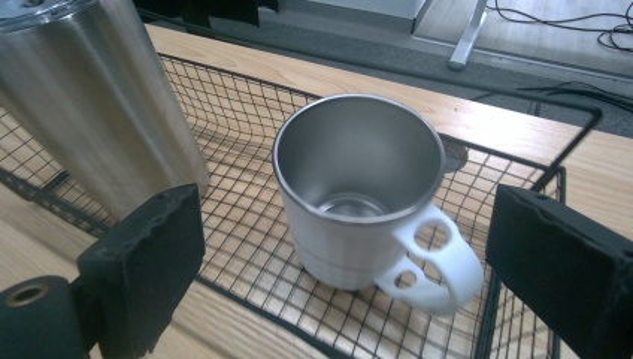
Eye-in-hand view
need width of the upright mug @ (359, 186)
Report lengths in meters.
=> 0.079
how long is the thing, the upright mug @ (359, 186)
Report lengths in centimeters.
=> 12.5
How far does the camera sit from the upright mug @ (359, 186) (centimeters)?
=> 23.8
